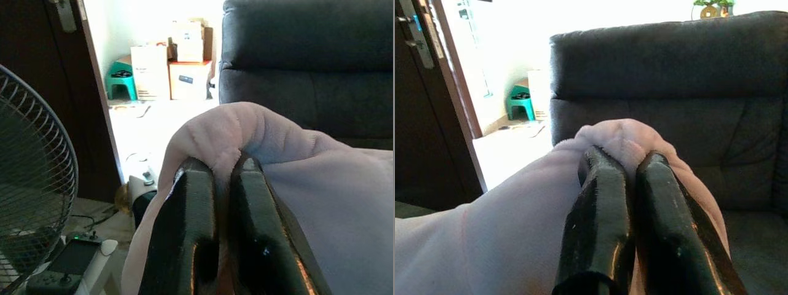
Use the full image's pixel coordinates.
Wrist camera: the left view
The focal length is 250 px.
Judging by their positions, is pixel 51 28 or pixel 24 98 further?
pixel 51 28

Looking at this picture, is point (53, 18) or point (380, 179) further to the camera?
point (53, 18)

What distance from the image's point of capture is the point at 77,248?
0.607 metres

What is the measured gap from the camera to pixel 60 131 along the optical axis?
1.060 feet

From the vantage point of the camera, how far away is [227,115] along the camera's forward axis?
9.5cm

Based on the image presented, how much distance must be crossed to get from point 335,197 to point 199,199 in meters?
0.062

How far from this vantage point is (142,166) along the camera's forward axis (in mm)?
1131

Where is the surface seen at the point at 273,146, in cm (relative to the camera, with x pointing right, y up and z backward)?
(3.2, -0.1, -10.4)

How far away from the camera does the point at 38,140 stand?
314mm

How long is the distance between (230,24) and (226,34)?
29 mm

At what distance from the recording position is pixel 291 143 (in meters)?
0.105

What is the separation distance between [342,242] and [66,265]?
0.622 metres

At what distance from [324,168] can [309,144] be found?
0.040 ft

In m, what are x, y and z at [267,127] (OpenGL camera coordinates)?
(0.029, 0.007, -0.104)

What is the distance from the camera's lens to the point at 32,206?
1.067ft

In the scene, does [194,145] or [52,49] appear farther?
[52,49]

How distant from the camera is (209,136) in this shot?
0.088 meters

